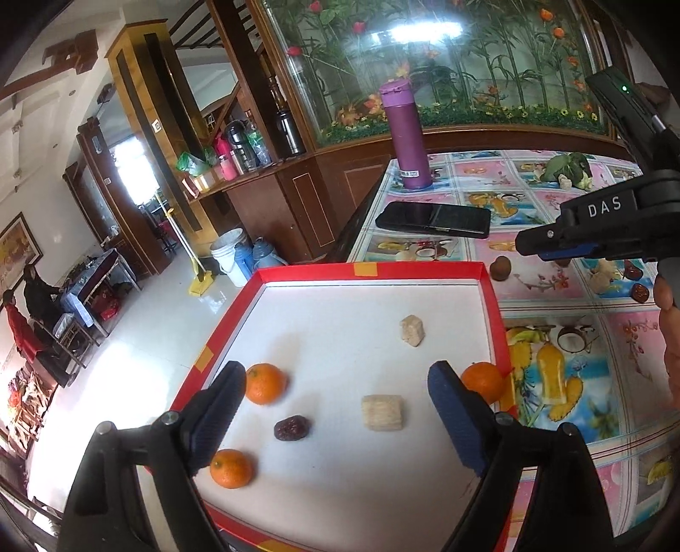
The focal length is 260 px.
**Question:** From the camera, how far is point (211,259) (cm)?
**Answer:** around 214.0 centimeters

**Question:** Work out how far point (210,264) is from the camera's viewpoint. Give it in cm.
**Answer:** around 217.9 centimeters

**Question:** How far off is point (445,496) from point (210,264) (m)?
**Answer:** around 2.425 meters

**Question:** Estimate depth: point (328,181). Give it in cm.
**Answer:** around 143.2 centimeters

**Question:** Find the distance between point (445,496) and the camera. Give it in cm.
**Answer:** around 11.7 centimeters

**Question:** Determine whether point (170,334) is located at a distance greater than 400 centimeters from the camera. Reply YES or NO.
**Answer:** NO

